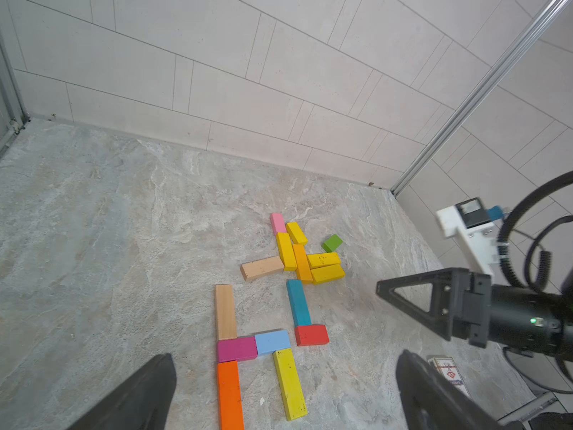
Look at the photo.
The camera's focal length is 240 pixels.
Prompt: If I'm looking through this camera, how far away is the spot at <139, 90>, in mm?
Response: roughly 548 millimeters

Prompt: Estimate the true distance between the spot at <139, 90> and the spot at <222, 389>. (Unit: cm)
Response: roughly 58.4 centimeters

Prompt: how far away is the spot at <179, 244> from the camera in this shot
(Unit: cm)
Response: roughly 43.7 centimeters

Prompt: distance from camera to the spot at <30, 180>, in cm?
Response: roughly 41.1 centimeters

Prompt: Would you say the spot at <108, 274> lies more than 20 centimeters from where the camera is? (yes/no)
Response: yes

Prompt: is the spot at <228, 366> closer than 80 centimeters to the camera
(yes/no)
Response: yes

